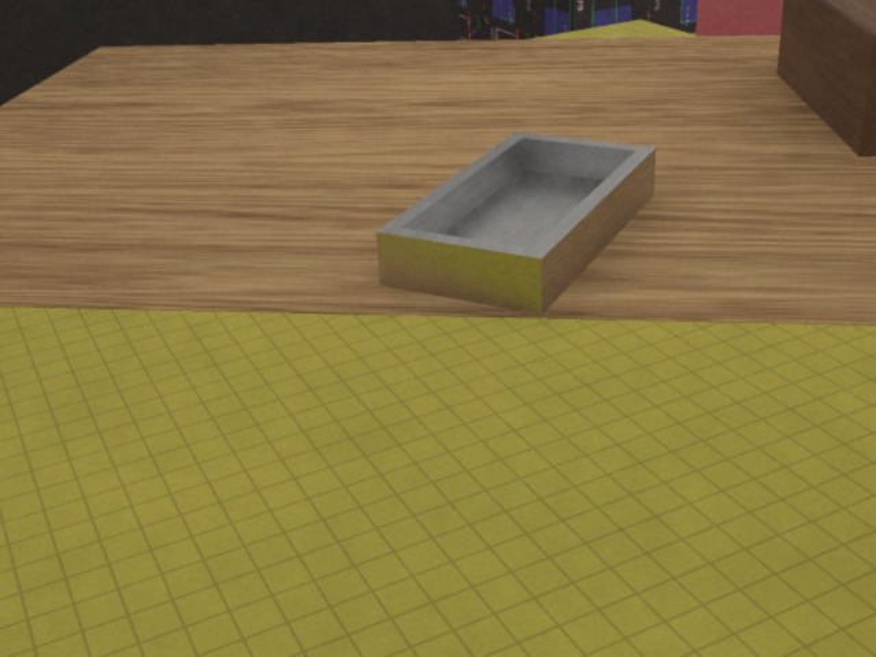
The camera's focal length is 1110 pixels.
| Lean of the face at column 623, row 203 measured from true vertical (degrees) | 0° |
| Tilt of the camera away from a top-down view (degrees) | 62° |
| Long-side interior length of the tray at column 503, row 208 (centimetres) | 9.4 centimeters |
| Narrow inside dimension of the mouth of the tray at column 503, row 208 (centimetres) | 4.5 centimeters |
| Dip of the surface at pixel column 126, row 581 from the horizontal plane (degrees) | 0° |
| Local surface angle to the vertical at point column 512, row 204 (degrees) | 90° |
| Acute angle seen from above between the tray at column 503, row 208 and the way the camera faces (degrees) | 29° |
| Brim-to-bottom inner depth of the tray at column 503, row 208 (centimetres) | 1.3 centimeters |
